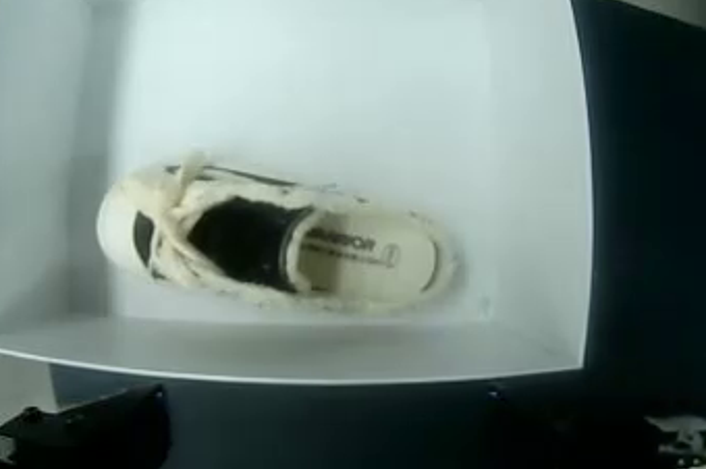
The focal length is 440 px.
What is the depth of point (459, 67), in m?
0.344
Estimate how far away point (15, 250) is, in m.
0.268
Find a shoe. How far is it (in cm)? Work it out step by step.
Position in the image: (194, 225)
Edge pixels: (260, 303), (290, 183)
Apparent size = sqrt((290 - 260)**2 + (303 - 183)**2) = 124 px
Actual size ~ 7.7 cm
Depth = focal length * actual size / apparent size = 440 * 7.7 / 124 = 27.3 cm
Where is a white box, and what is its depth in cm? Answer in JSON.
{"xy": [364, 38], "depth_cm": 34.4}
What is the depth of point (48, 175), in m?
0.309
